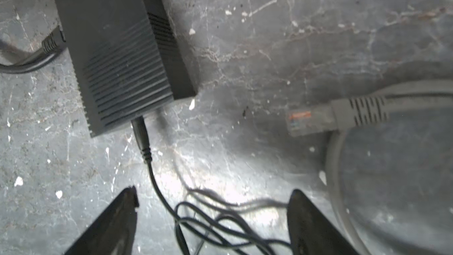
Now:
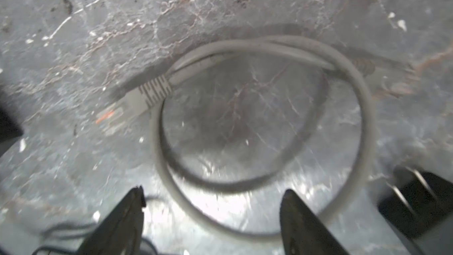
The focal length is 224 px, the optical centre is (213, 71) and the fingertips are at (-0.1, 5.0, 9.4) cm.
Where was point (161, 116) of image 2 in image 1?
[348, 135]
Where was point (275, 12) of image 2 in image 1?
out of view
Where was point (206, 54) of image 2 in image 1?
[447, 91]
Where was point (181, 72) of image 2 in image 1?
[405, 101]
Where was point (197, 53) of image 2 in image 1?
[434, 87]
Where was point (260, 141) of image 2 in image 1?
out of view
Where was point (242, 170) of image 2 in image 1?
[431, 238]
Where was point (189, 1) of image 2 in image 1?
[430, 20]
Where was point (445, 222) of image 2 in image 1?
out of view
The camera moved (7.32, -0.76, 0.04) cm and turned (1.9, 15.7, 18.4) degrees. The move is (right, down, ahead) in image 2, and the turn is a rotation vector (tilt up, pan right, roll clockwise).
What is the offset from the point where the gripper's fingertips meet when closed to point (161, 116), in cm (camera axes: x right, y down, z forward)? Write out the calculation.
In image 1: (348, 135)
Lens distortion: small
With the camera's turn undone = (348, 135) rotated by (-1.9, -15.7, -18.4) degrees = (288, 103)
Shift in x = 288 − 161 = 127 px
Pixels from centre = 288 − 213 = 75 px
Depth = (focal length × move right − pixels from centre × move ahead) ÷ shift = (224 × 7.32 − 75 × 0.04) ÷ 127 = (1639.68 − 3) ÷ 127 = 1636.68 ÷ 127 = 12.9 cm
Right of the camera ≈ -3.0 cm
Down from the camera ≈ 2.4 cm
Offset = (right, down, depth) − fingertips = (-3.0, 2.4, 12.9) − (-0.1, 5.0, 9.4) = (-2.9, -2.6, 3.5) cm
Between the fingers? no
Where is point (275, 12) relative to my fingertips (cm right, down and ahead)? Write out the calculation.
In image 1: out of view, so can't triangulate
Estimated depth ≈ 12.8 cm
Right of the camera ≈ 3.6 cm
Down from the camera ≈ -3.2 cm
Offset = (right, down, depth) − fingertips = (3.6, -3.2, 12.8) − (-0.1, 5.0, 9.4) = (3.7, -8.2, 3.4) cm
Between the fingers? no
